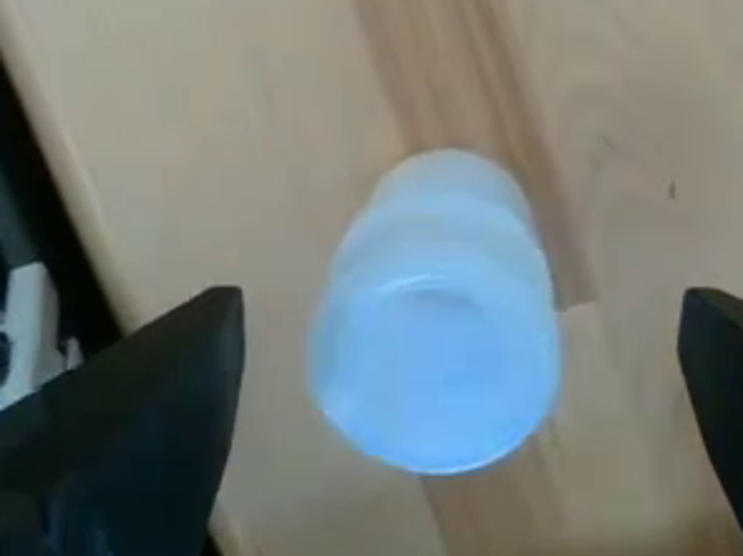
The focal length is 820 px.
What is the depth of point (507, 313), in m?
0.101
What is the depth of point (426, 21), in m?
0.151
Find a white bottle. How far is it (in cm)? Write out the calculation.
Location: (434, 353)
Endpoints: (318, 311), (552, 311)
Span in pixels = 552 − 318 = 234 px
Physical span ≈ 3.0 cm
Depth = focal length × physical span / span in pixels = 820 × 3.0 / 234 = 10.5 cm
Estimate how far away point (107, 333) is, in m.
0.173
